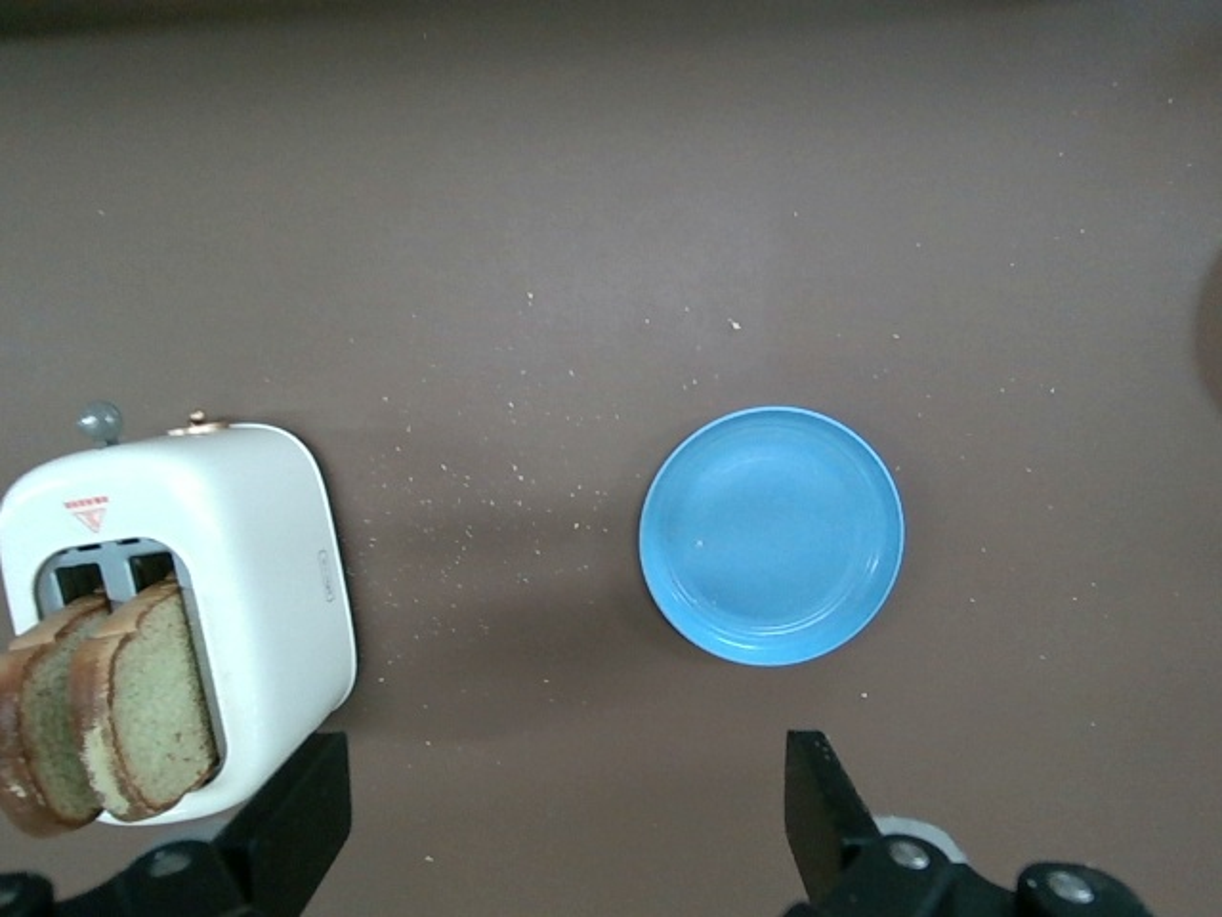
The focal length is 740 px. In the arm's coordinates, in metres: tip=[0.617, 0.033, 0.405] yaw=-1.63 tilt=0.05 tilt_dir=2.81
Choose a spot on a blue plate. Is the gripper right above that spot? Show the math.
Blue plate: at (772, 537)
Where the gripper would land: (611, 474)
Offset right in the image ~ 0.122 m
Offset up in the image ~ -0.050 m
Image right, in the arm's axes = (cos(yaw), sin(yaw)) = (cos(-1.63), sin(-1.63)) = (-0.059, -0.998)
Image up, in the arm's axes = (-sin(yaw), cos(yaw)) = (0.998, -0.059)
Move = offset right * image right + offset up * image up = 0.122 * (-0.059, -0.998) + (-0.050) * (0.998, -0.059) = (-0.057, -0.119) m
Target = tip + move = (0.617, 0.033) + (-0.057, -0.119) = (0.560, -0.086) m
Distance to move = sqrt((-0.057)**2 + (-0.119)**2) = 0.132 m
Lined up (within 0.02 m)? 0.132 >= 0.02, so no
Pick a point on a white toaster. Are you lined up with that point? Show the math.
White toaster: at (251, 574)
Where the gripper would land: (611, 474)
Offset right in the image ~ -0.208 m
Offset up in the image ~ -0.033 m
Image right, in the arm's axes = (cos(yaw), sin(yaw)) = (cos(-1.63), sin(-1.63)) = (-0.059, -0.998)
Image up, in the arm's axes = (-sin(yaw), cos(yaw)) = (0.998, -0.059)
Move = offset right * image right + offset up * image up = -0.208 * (-0.059, -0.998) + (-0.033) * (0.998, -0.059) = (-0.021, 0.210) m
Target = tip + move = (0.617, 0.033) + (-0.021, 0.210) = (0.596, 0.243) m
Distance to move = sqrt((-0.021)**2 + 0.210**2) = 0.211 m
Lined up (within 0.02 m)? 0.211 >= 0.02, so no
